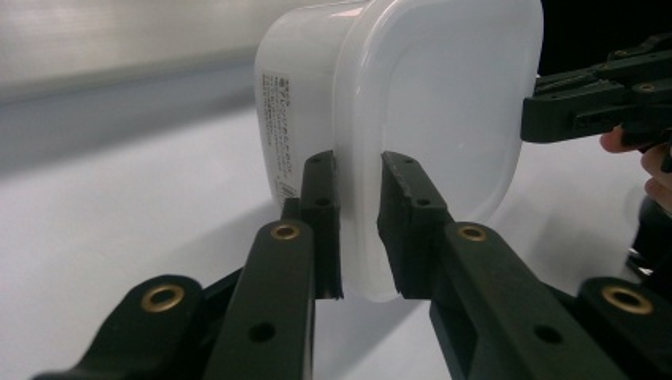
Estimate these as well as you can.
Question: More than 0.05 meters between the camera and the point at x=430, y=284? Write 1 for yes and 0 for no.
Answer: 1

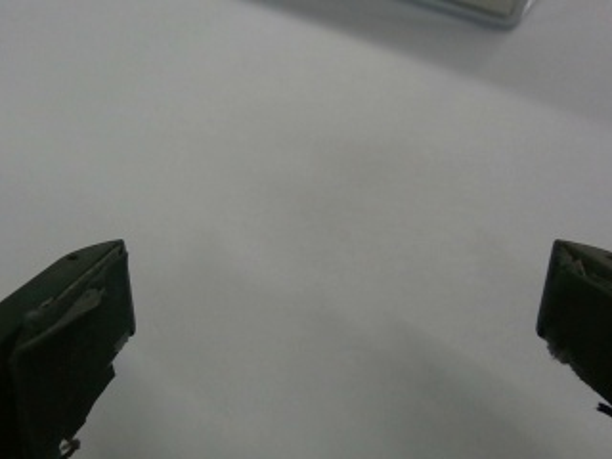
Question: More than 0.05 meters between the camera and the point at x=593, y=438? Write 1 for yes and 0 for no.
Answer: 1

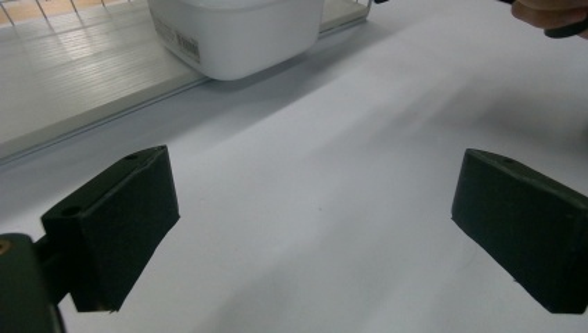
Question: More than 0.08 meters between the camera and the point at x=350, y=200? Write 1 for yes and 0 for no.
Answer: 1

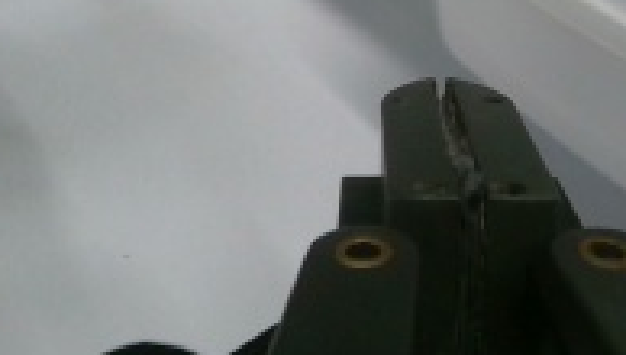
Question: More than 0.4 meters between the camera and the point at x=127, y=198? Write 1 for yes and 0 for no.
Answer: 0

